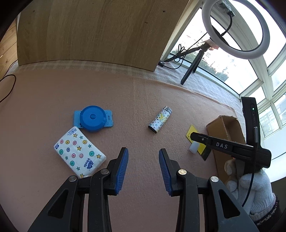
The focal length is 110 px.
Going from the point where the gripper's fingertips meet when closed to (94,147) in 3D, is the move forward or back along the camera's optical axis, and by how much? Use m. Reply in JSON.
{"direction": "forward", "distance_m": 0.021}

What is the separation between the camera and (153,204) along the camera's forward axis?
16.0 centimetres

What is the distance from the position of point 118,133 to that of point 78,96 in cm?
12.2

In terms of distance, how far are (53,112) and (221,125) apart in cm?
41.0

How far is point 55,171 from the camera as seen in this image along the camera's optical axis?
0.127m

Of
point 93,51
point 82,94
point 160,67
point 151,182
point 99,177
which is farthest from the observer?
point 160,67

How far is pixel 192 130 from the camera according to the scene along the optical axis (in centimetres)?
27.8

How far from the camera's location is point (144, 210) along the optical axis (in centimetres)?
15.0

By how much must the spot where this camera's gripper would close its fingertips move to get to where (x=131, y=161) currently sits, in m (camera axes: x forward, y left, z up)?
(0.058, 0.021, -0.036)

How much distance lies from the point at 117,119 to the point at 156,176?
0.444 ft

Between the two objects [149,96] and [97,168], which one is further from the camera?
[149,96]

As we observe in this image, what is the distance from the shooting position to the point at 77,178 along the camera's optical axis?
0.065m

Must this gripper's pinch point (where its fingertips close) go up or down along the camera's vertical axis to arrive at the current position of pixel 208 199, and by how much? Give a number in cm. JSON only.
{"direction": "down", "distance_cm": 2.0}

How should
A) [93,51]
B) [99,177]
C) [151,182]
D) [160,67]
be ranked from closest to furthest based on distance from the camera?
[99,177]
[151,182]
[93,51]
[160,67]

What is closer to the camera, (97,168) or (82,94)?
(97,168)

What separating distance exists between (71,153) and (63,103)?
0.121 metres

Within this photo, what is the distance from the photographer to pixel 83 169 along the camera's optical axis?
0.129 metres

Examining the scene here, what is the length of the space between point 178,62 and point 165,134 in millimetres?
383

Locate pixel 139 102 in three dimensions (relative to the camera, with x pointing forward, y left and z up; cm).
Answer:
(25.6, 0.9, 4.5)

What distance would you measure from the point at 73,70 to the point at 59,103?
0.377 ft

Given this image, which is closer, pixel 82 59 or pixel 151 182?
pixel 151 182

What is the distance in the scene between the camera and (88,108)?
182 millimetres

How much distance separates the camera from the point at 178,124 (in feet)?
0.881

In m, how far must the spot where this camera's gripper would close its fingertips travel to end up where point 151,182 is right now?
0.092

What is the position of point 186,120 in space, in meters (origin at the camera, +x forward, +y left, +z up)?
(0.286, -0.117, 0.004)

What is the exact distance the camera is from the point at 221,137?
24.6cm

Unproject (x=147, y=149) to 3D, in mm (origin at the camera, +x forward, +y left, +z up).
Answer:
(209, -8, -54)
